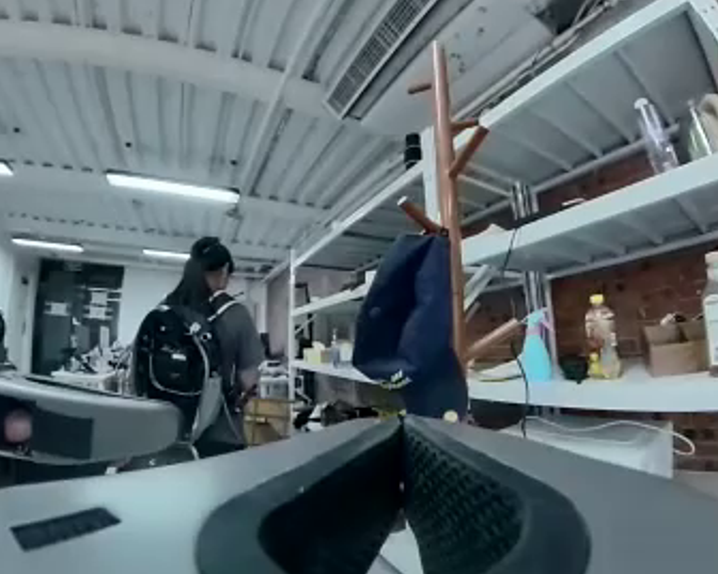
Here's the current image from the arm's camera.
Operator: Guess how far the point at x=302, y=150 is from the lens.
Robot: Around 286.1 centimetres.
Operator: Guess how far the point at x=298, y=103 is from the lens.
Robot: Around 196.4 centimetres.
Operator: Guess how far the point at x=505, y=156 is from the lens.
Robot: Around 113.8 centimetres.
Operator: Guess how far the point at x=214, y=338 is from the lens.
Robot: Around 109.8 centimetres.
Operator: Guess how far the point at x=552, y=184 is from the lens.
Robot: Around 128.8 centimetres.
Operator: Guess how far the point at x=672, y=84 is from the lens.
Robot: Around 60.1 centimetres.
